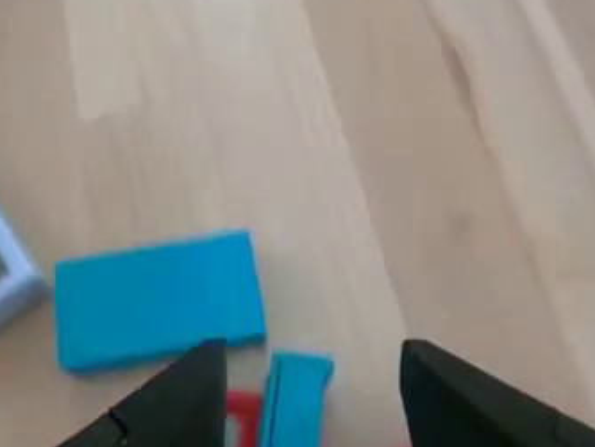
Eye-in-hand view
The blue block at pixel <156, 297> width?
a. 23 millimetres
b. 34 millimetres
b
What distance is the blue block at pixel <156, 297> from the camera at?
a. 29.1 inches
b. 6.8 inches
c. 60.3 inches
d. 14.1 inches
b
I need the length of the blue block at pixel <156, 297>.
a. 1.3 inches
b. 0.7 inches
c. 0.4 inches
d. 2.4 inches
d
